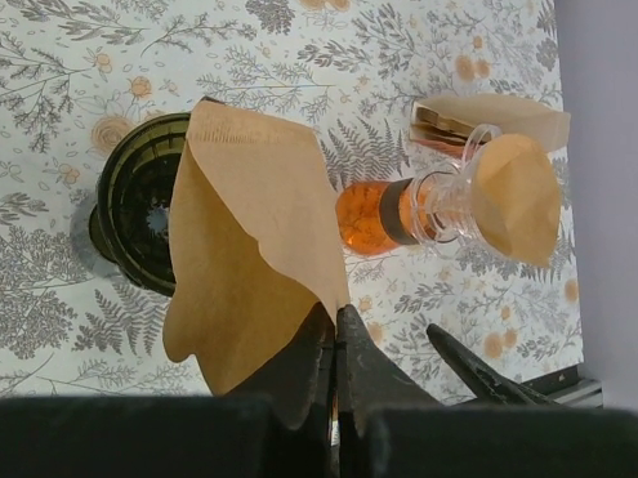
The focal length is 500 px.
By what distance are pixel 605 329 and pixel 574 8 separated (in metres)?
0.562

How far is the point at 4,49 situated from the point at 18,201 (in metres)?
0.126

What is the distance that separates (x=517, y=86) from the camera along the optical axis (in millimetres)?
782

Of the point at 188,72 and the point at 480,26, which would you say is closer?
the point at 188,72

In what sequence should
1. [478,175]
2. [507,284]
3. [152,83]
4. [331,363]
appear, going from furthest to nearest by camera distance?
[507,284]
[152,83]
[478,175]
[331,363]

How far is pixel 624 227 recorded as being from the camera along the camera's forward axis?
799 mm

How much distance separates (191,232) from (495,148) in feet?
1.059

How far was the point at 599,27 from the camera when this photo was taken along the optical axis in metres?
0.823

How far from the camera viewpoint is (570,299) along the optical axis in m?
0.826

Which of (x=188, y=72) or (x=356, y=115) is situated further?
(x=356, y=115)

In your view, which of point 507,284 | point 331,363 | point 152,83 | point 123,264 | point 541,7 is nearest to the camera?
point 331,363

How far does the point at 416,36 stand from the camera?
2.200ft

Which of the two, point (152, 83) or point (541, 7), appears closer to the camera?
point (152, 83)

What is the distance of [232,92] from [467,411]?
1.738 feet

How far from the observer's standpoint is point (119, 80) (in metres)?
0.467

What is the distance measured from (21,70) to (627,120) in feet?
2.741

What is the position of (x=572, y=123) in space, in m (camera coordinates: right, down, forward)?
(0.448, -0.205, 0.864)

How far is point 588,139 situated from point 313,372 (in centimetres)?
91.0

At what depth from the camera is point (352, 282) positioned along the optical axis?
592mm

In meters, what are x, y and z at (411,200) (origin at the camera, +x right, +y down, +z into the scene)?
(0.089, -0.037, 0.476)

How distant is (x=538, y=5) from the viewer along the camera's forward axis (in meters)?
0.824

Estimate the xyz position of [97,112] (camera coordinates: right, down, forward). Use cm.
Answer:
(-19.8, -11.3, 45.6)

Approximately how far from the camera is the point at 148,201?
337mm
